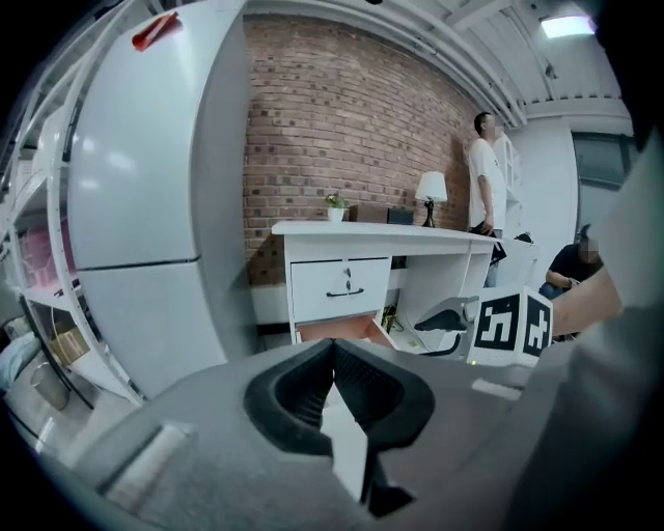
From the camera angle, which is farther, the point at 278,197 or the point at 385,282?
the point at 278,197

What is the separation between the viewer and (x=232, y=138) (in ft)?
1.477

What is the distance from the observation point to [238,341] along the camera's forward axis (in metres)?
0.498

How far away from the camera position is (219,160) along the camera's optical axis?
369mm

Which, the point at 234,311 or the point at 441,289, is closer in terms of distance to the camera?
the point at 234,311

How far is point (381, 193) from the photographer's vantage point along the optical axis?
3.295 feet

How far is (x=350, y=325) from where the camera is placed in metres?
0.545

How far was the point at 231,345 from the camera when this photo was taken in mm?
423

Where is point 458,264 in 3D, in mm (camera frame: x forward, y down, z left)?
(718, 14, -674)

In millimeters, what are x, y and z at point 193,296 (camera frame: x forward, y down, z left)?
(283, 76, 317)

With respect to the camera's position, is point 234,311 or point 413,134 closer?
point 234,311

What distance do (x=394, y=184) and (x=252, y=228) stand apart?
991mm

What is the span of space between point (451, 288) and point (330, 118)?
1241 mm

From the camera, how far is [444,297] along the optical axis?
0.798m

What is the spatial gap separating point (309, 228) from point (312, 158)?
0.727 meters

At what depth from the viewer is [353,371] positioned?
83 mm

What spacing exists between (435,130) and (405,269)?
50.10 inches
